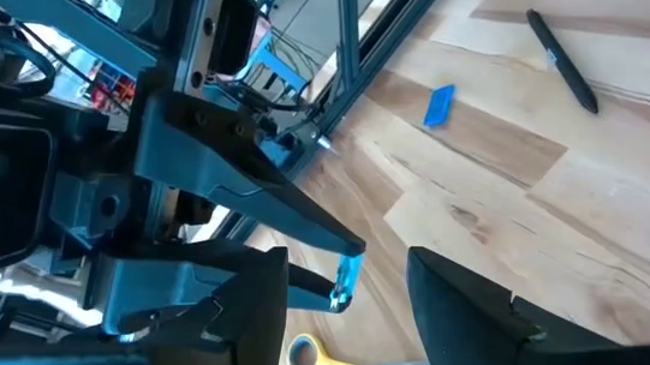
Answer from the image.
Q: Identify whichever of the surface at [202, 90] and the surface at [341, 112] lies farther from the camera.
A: surface at [341, 112]
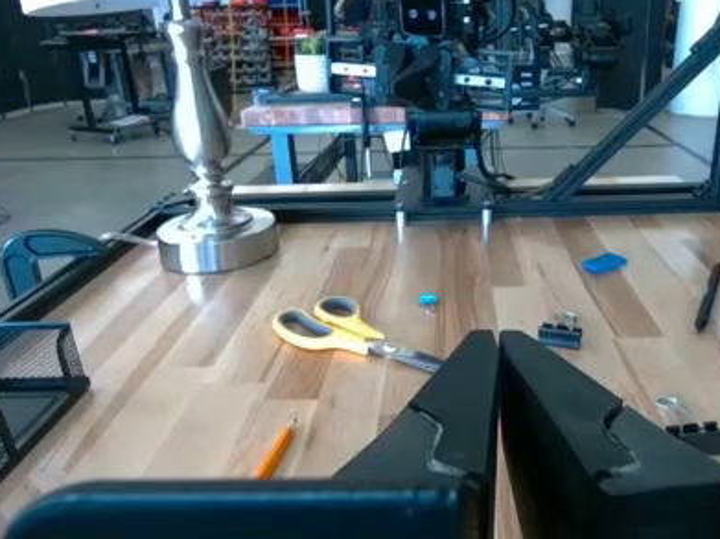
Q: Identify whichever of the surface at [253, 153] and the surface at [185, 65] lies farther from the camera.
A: surface at [253, 153]
